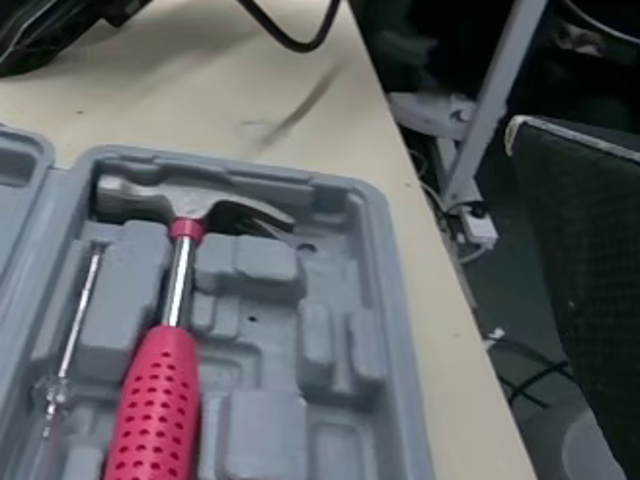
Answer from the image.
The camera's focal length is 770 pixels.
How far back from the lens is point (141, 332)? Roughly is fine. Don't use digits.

twenty-two centimetres

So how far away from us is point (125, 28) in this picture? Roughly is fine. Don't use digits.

forty-one centimetres

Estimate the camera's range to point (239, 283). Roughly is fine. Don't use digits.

twenty-five centimetres

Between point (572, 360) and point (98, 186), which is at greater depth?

point (98, 186)

